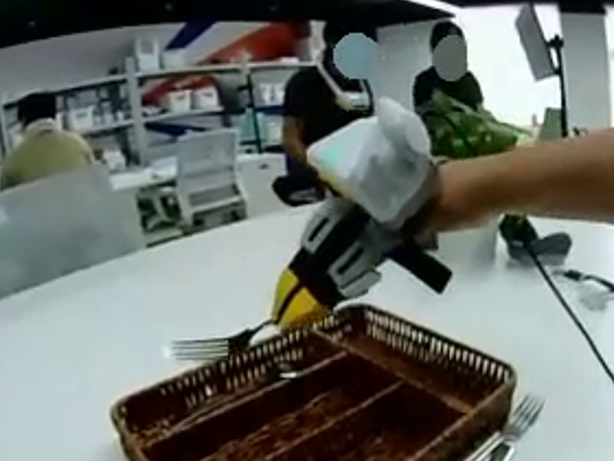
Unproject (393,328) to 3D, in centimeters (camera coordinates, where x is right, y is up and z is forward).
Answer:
(11.0, -11.8, 56.6)

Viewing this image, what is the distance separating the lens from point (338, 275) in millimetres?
363

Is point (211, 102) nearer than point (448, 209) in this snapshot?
No

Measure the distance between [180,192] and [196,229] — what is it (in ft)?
0.91

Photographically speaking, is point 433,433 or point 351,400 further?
point 351,400

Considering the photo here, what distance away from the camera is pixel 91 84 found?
191.00 inches

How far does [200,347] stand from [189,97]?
520.5cm

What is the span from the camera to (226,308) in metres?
0.75

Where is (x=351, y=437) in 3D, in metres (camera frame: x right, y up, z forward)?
(0.045, -0.187, 0.395)

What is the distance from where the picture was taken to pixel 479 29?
5.17 meters

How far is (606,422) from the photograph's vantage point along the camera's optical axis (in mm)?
403

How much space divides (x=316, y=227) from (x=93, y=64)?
5.56 meters

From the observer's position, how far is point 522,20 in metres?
1.90

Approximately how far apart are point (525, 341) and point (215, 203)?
2.64 metres

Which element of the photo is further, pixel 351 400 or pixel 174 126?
pixel 174 126

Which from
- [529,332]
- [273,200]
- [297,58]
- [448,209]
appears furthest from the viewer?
[297,58]

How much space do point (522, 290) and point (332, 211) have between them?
0.53 m

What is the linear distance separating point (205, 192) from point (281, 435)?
8.775 ft

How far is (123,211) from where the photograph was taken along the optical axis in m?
1.24

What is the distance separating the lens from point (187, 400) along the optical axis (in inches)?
18.20

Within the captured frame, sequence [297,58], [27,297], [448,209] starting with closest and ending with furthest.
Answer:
[448,209] < [27,297] < [297,58]

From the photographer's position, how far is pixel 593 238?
1.09 metres

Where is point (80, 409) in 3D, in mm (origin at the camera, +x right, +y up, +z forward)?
(-275, -208, 482)
